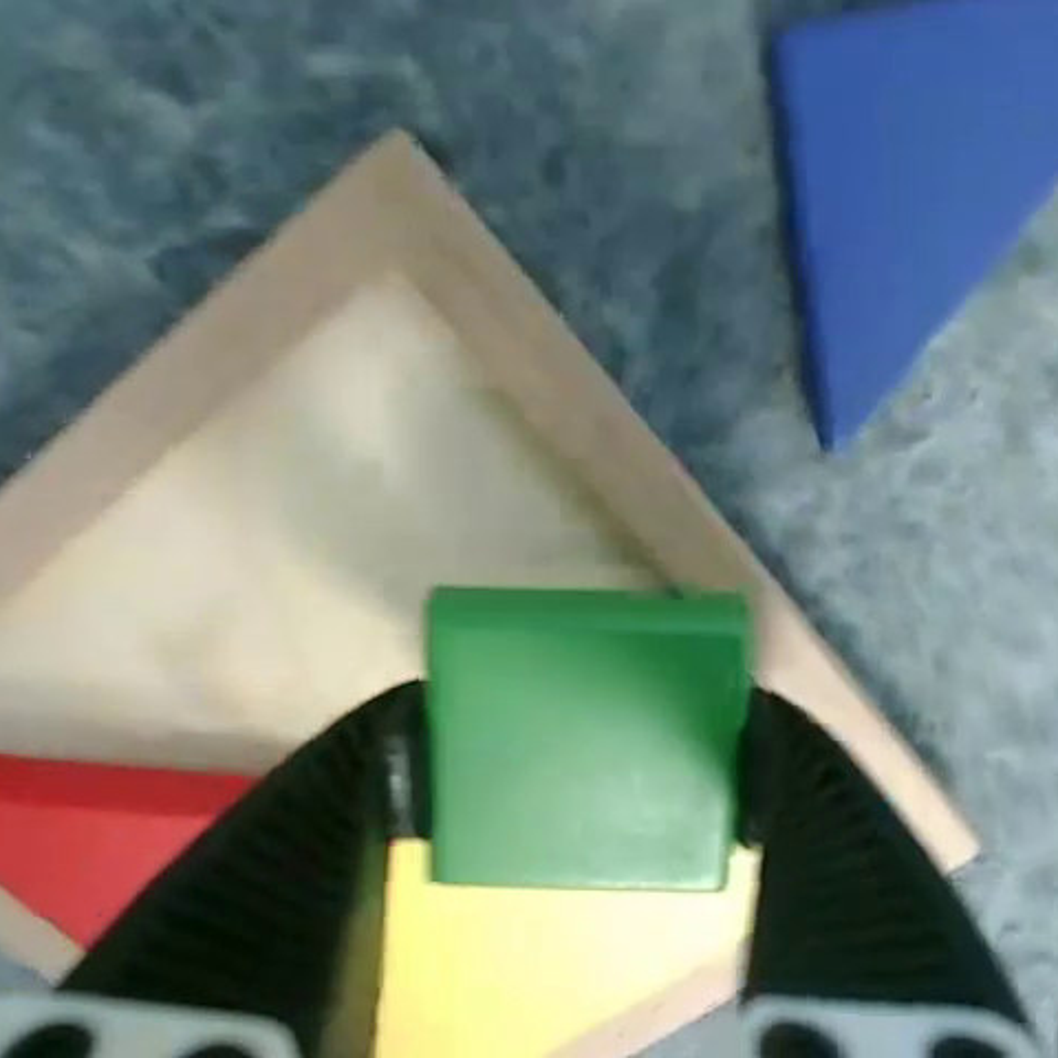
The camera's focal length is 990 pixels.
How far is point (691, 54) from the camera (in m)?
0.112
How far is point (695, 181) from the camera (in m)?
0.116
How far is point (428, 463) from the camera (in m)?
0.126
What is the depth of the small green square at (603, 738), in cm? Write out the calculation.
Physical size ≈ 3.5 cm
Endpoints: (430, 736), (737, 741)
Size in pixels = √((737 - 430)² + (741 - 736)²) = 307 px
Distance = focal length · physical size / size in pixels = 990 · 3.5 / 307 = 11.3 cm
